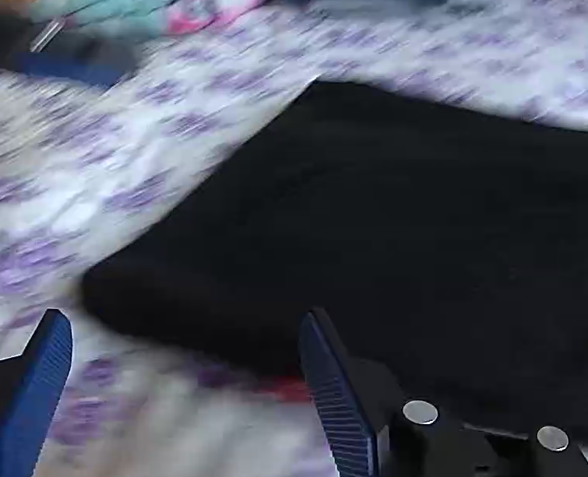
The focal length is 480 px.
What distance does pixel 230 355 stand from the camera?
173mm

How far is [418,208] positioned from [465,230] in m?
0.028

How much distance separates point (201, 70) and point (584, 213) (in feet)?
1.261

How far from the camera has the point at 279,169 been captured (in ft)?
0.904

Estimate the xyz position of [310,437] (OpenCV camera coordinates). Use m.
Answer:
(0.007, 0.063, 0.144)

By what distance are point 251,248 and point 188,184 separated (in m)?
0.098

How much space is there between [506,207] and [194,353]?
0.532 feet

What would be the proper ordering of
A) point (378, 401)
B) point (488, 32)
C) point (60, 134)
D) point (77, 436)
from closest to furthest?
1. point (378, 401)
2. point (77, 436)
3. point (60, 134)
4. point (488, 32)

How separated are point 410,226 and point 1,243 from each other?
0.749ft

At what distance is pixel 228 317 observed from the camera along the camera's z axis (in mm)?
183

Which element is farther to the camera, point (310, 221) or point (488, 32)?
point (488, 32)

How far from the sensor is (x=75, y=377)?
173mm

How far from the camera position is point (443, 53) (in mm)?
437

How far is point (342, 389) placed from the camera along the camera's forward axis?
91 millimetres

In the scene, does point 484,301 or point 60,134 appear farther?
point 60,134

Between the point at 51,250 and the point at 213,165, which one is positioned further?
the point at 213,165

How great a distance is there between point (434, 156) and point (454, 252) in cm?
8.3

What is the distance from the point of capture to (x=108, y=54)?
0.167 metres

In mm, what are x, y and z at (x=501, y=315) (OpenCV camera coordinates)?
(81, 30, 172)

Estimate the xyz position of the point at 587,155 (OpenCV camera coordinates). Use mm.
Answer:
(184, -45, 253)

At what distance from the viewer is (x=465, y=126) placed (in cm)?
29.5

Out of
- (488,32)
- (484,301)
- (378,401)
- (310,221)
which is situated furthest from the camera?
(488,32)

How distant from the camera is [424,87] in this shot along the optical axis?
0.373 metres
